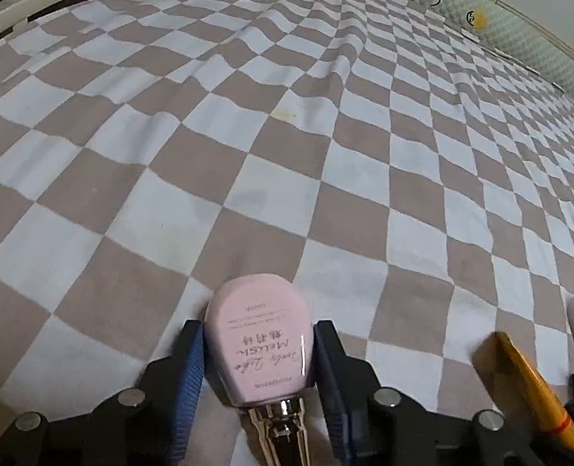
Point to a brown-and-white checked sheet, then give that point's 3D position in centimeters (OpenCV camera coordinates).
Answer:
[156, 169], at (-5.9, -3.0, 15.2)

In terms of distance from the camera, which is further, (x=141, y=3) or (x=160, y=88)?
(x=141, y=3)

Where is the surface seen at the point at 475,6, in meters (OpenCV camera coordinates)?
(0.407, -0.473, 0.550)

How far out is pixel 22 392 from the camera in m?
0.082

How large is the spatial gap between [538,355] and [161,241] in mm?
213

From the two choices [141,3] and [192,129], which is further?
[141,3]

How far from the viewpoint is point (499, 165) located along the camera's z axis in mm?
263

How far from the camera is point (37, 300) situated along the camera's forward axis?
0.102m

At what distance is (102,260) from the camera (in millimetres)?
120

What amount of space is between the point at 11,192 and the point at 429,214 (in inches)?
8.52

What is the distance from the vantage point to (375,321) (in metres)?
0.143

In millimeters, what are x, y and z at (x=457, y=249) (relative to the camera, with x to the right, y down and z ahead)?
(97, 9, 184)

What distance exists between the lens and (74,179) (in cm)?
13.6

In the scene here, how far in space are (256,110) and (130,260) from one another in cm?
11.9

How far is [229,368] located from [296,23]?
0.337 m

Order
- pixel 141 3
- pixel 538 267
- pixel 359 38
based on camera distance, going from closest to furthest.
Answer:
pixel 538 267 < pixel 141 3 < pixel 359 38

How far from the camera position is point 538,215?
238mm

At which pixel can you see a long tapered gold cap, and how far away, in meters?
(290, 460), 0.095 meters

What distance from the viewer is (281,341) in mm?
104

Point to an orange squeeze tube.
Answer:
(540,399)
